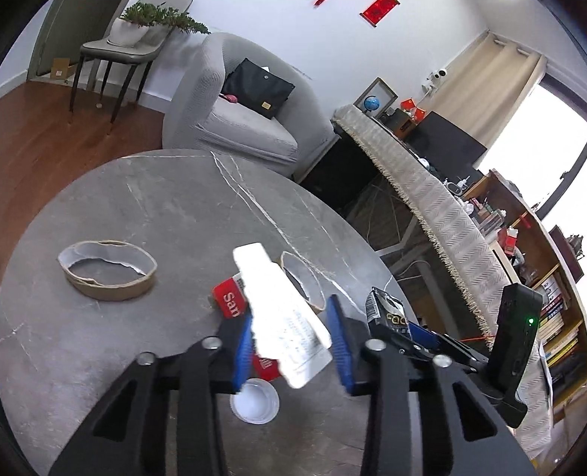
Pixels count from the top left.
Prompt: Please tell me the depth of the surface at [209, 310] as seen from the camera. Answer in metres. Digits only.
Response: 0.146

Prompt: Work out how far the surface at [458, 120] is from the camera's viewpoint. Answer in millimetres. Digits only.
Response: 1123

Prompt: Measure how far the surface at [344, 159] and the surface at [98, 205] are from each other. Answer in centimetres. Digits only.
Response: 152.3

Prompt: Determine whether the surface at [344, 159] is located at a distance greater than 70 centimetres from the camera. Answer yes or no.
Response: Yes

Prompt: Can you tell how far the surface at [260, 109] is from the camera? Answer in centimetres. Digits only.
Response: 102.4

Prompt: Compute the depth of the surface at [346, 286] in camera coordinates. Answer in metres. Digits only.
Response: 0.262

